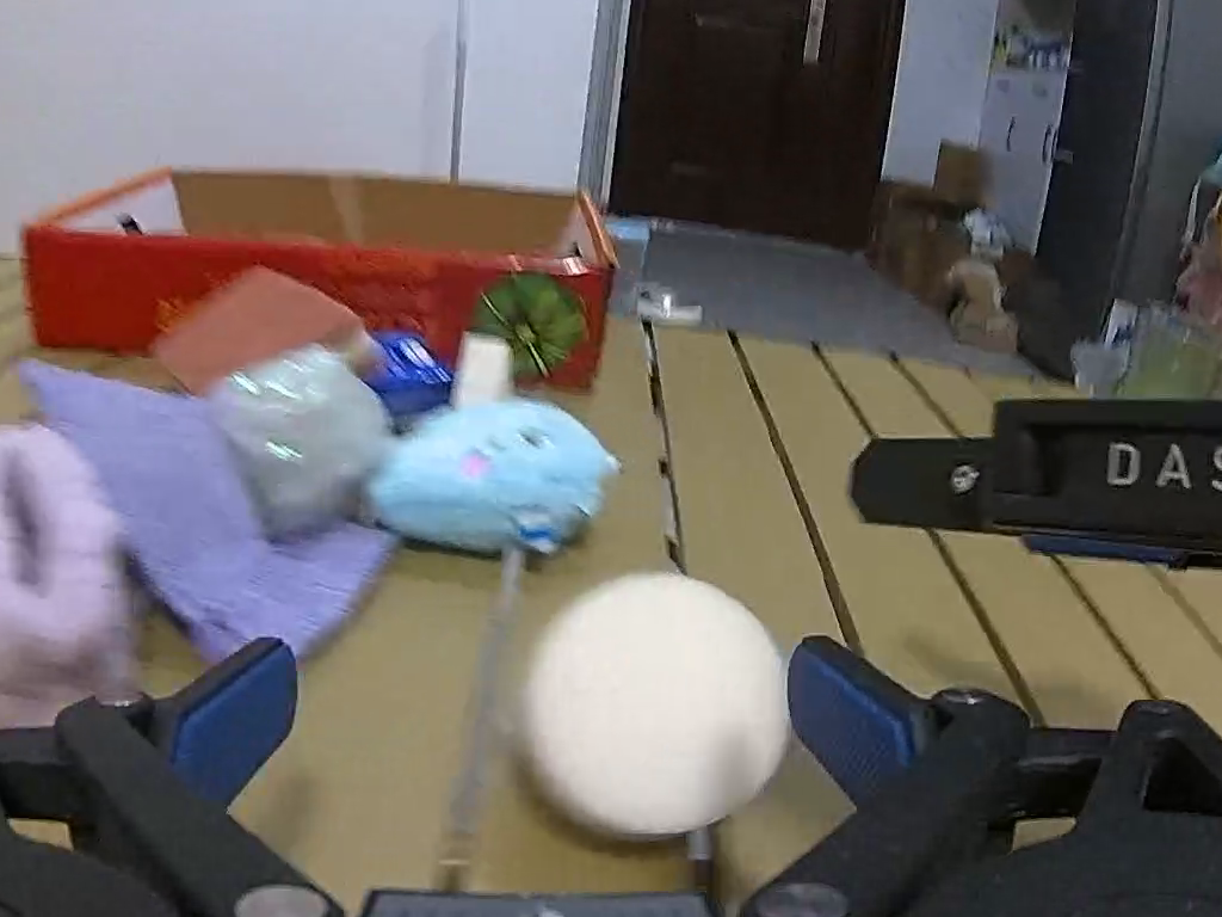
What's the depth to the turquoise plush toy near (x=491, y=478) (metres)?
0.295 m or so.
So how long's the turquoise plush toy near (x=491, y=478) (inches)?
I'd guess 3.3 in.
